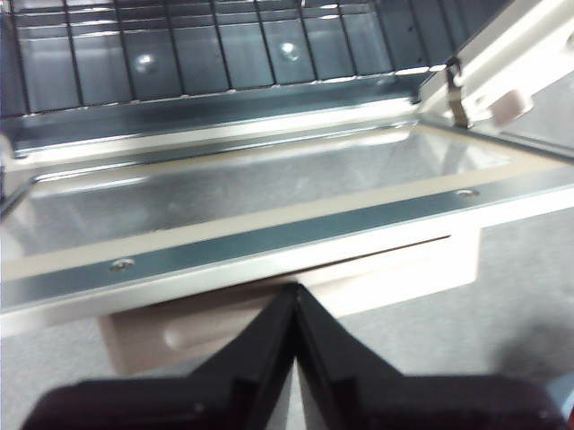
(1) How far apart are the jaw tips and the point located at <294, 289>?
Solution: 0.7 cm.
